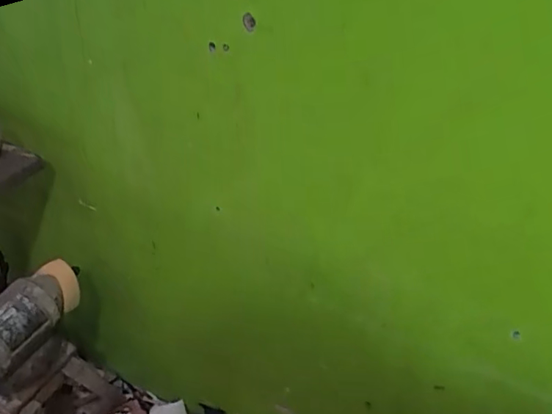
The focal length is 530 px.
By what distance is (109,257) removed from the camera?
125.4 centimetres

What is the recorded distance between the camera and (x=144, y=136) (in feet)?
3.419

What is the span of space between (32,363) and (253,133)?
0.651 meters

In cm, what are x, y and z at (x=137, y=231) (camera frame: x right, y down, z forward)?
(-31.1, 5.5, 119.0)

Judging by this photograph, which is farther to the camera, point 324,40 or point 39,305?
point 39,305

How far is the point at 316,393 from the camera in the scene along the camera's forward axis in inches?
45.12

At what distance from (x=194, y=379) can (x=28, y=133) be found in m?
0.713

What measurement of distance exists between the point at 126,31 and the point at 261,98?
252 mm

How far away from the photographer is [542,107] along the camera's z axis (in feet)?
1.911

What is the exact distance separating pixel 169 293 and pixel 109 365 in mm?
422

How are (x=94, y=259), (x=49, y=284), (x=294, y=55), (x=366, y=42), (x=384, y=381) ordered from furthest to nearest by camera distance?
(x=94, y=259)
(x=49, y=284)
(x=384, y=381)
(x=294, y=55)
(x=366, y=42)

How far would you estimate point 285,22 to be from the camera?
23.63 inches

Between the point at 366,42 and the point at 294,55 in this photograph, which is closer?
the point at 366,42

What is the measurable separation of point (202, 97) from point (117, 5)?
196 mm

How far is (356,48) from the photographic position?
1.928 ft

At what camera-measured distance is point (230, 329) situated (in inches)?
47.86

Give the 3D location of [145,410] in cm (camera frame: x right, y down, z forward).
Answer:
(-35.0, 54.7, 142.2)

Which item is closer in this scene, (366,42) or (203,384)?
(366,42)

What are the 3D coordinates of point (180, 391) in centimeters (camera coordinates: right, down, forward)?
(-25.2, 48.8, 140.6)

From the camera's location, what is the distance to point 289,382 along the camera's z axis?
1.182m

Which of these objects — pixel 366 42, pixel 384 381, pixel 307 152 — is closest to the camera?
pixel 366 42

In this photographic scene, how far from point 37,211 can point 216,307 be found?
50.1cm

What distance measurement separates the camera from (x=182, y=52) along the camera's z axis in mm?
856
